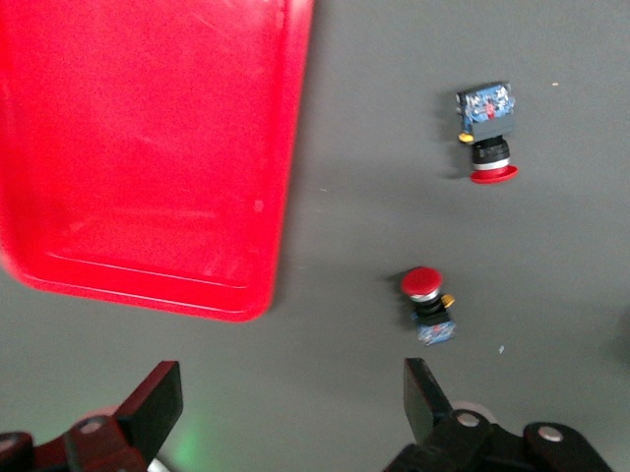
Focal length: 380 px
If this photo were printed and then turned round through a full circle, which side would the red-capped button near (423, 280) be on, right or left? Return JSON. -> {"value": "right"}
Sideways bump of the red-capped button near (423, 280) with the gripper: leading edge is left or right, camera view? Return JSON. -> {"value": "right"}
